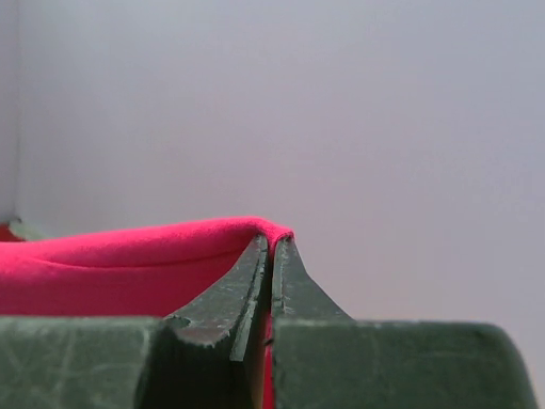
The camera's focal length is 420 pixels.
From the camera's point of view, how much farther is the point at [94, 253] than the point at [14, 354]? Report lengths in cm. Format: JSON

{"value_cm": 12.2}

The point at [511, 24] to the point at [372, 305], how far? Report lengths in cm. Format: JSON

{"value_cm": 44.3}

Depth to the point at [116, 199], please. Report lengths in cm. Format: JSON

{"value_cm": 91.2}

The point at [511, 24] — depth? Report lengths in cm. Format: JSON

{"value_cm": 47.3}

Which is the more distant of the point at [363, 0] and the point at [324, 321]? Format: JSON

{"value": "point at [363, 0]"}

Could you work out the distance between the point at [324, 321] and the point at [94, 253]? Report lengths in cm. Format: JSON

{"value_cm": 14.0}

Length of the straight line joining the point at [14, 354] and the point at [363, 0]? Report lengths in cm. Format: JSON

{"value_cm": 60.6}

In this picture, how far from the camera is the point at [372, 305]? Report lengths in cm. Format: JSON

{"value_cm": 67.5}

